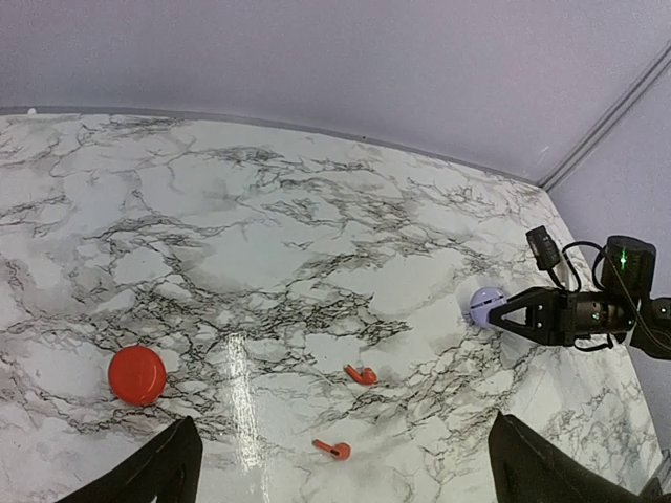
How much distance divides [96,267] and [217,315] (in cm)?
13.0

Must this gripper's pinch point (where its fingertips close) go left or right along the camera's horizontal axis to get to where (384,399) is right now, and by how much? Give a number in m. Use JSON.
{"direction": "right", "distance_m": 0.040}

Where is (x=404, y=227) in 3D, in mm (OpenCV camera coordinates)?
(85, -42, 477)

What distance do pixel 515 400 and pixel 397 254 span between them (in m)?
0.24

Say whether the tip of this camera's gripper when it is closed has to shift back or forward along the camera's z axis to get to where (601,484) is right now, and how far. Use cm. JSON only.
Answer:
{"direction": "back", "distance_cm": 4.4}

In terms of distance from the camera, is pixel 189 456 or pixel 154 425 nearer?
pixel 189 456

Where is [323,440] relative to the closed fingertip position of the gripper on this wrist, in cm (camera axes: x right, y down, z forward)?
(-1.7, 10.7, 19.0)

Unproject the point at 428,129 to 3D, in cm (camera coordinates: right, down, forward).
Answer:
(15.8, -23.7, 60.6)

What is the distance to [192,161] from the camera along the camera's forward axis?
400 mm

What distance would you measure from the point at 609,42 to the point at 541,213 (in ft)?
1.33

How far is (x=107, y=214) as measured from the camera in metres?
0.32

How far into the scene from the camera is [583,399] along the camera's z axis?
432 millimetres

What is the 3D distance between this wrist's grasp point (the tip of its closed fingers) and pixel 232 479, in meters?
0.21

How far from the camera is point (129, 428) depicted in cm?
22.5

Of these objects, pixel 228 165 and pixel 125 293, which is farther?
pixel 228 165

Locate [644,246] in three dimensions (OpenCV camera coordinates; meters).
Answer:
(0.367, -0.015, 0.322)

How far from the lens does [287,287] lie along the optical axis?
1.171 ft

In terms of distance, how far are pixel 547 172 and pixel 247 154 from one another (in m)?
0.74

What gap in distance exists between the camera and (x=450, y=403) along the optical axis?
350mm

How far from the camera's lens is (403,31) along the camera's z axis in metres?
0.43

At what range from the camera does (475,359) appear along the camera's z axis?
0.40 m

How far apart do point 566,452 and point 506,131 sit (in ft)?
1.95

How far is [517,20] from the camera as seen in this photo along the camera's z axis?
0.43 meters

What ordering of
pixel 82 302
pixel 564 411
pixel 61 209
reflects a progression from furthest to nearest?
pixel 564 411, pixel 61 209, pixel 82 302

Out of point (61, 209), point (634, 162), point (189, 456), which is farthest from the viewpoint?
point (634, 162)

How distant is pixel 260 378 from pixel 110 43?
454 mm

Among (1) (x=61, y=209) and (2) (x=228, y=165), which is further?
(2) (x=228, y=165)
